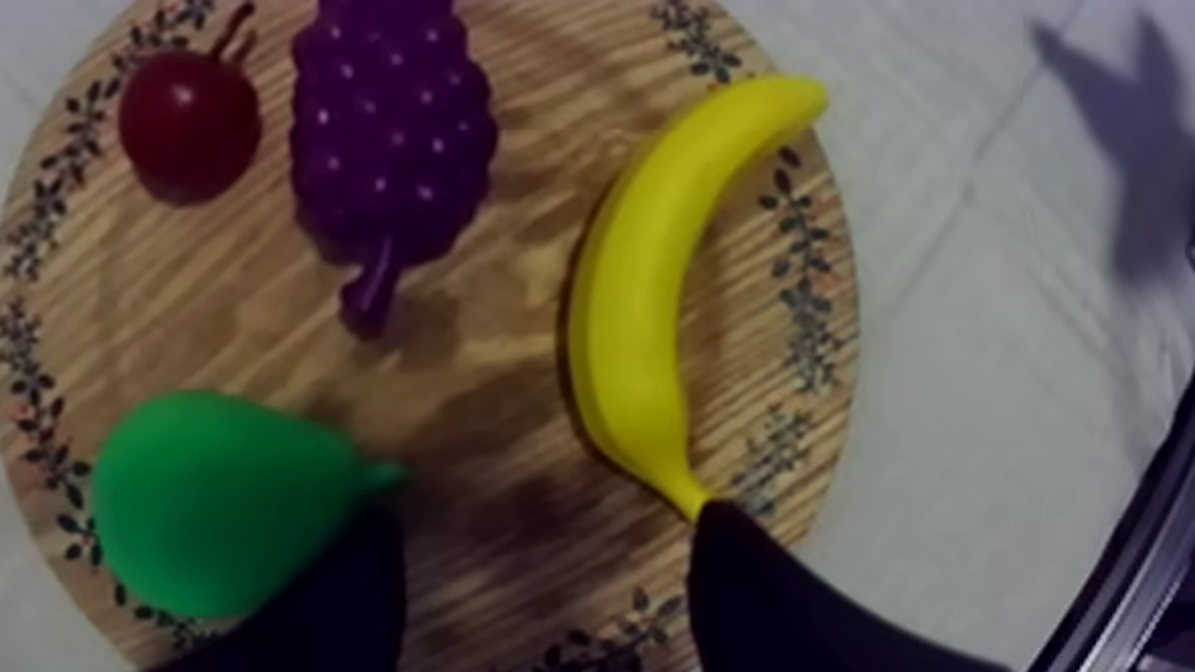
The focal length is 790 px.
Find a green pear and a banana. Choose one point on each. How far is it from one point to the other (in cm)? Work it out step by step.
Green pear: at (223, 494), depth ≈ 21.1 cm
Banana: at (635, 324), depth ≈ 24.0 cm
Gap across the image ≈ 13.0 cm
Depth gap = 24.0 − 21.1 = 2.9 cm
Total distance = √(gap across the image² + depth gap²) = √(13.0² + 2.9²) = 13.3 cm
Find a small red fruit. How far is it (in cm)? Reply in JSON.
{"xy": [189, 124], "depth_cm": 23.2}
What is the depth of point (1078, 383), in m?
0.285
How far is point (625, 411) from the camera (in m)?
0.243
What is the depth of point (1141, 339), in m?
0.290
